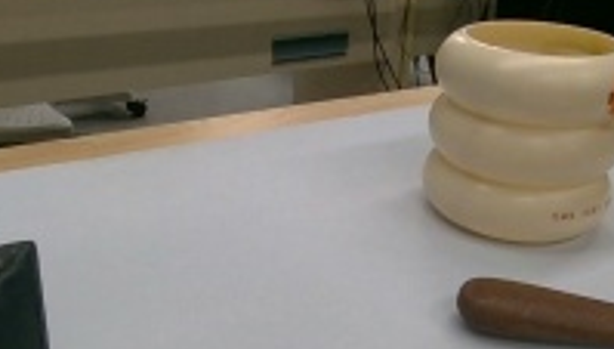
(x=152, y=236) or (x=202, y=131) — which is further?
(x=202, y=131)

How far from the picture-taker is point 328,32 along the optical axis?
1.690 m

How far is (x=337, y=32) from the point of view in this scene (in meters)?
1.702

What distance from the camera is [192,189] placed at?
0.405 metres

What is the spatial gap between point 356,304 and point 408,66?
1587 millimetres

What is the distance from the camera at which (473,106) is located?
0.340 meters

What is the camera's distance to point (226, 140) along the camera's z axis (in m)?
0.478

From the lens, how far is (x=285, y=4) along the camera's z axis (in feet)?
5.265

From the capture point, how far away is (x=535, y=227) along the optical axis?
1.132 feet

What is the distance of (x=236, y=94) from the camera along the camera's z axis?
1.902 metres

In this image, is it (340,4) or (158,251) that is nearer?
(158,251)

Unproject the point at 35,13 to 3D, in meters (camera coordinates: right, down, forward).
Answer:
(-0.544, -0.320, 1.350)

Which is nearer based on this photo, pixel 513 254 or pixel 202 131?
pixel 513 254

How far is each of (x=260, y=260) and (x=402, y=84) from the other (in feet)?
5.112

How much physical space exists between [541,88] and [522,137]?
2.6 cm

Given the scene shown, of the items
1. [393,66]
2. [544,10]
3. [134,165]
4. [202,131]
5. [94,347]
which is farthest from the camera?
[393,66]

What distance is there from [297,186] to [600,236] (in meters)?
0.173

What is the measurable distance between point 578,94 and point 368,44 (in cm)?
147.0

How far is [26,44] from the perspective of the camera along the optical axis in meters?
1.369

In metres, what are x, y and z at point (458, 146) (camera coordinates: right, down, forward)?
(0.078, -0.014, 0.350)

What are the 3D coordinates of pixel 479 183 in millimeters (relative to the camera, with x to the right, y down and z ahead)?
(89, 5, 351)

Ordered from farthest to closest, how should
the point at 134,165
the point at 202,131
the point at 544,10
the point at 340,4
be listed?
the point at 340,4
the point at 544,10
the point at 202,131
the point at 134,165

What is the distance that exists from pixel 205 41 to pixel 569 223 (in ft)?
4.275
